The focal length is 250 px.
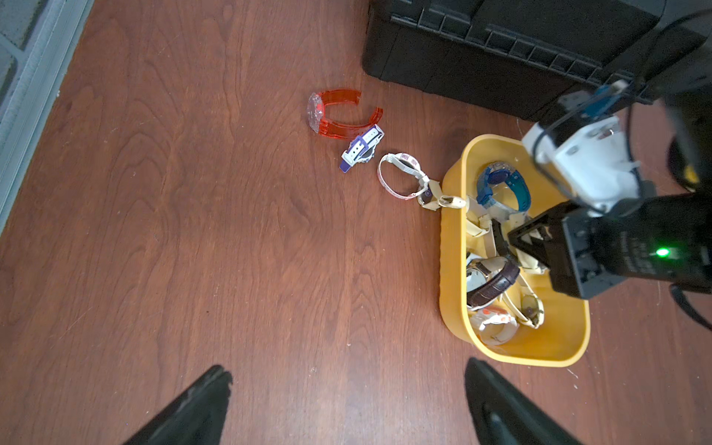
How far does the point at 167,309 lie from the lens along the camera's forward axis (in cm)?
26.1

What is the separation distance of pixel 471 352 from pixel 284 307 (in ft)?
0.79

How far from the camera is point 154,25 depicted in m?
0.33

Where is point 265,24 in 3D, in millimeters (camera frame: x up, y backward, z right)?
(273, -358, -124)

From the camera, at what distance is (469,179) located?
13.89 inches

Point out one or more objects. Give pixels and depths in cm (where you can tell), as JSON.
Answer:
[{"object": "purple-and-white watch", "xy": [362, 148], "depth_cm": 30.3}, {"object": "pink-printed watch", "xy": [401, 178], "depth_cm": 34.9}, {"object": "table", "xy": [192, 231], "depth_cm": 28.2}, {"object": "red watch", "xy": [335, 116]}]

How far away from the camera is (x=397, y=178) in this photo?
1.141ft

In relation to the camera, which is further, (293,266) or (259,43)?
(259,43)

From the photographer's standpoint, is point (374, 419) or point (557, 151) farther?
point (374, 419)

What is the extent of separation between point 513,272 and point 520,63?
24.4cm

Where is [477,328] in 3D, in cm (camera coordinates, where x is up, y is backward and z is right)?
(-11.6, -30.4, 15.3)

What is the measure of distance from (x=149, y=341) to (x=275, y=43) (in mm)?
381

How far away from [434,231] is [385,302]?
114 millimetres

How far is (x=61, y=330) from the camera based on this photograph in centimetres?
24.1

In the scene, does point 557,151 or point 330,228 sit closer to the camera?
point 557,151

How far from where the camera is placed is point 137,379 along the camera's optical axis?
243 millimetres

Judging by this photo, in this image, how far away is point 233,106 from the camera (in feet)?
1.06

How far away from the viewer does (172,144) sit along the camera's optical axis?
0.30 meters
